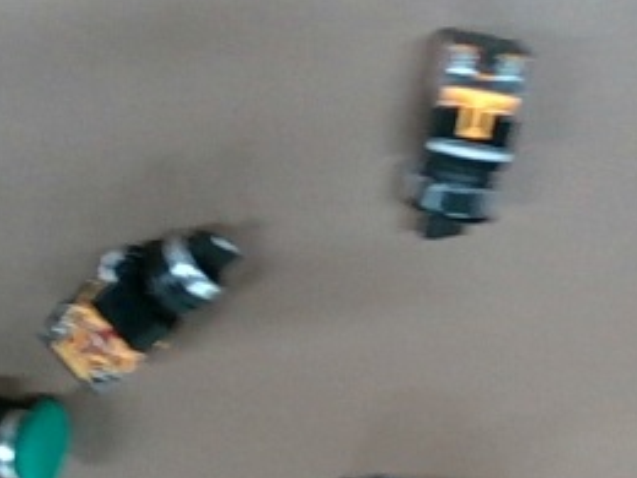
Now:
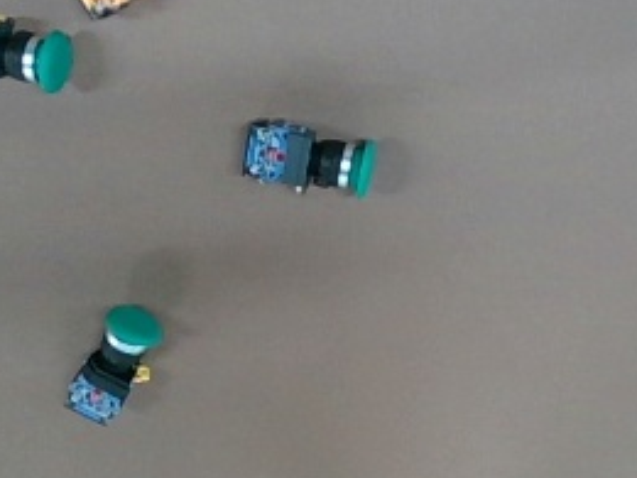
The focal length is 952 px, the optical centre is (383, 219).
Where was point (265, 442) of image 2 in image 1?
out of view
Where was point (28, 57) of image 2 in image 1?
[2, 450]
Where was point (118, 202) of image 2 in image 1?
out of view
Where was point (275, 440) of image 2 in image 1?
out of view
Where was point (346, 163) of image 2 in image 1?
out of view
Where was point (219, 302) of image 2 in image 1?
out of view
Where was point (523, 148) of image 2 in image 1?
out of view
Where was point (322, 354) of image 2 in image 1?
out of view
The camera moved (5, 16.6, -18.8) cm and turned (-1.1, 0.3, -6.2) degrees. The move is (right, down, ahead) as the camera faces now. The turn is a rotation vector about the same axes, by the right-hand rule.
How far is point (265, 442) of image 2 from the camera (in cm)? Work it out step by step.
In image 1: out of view, so can't triangulate
Estimated depth ~ 67.2 cm
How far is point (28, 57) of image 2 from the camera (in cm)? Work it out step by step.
In image 1: (2, 450)
Lens distortion: small
Without the rotation = (2, 450) rotated by (1.1, -0.3, 6.2) degrees = (-24, 389)
Parallax in y = 389 - 57 = 332 px
Pixels from centre = 389 - 219 = 170 px
Depth = (focal length * move down - pixels from centre * move ahead) / parallax = (952 * 16.6 - 170 * (-18.8)) / 332 = (15803.2 - (-3196)) / 332 = 18999.2 / 332 = 57.2 cm
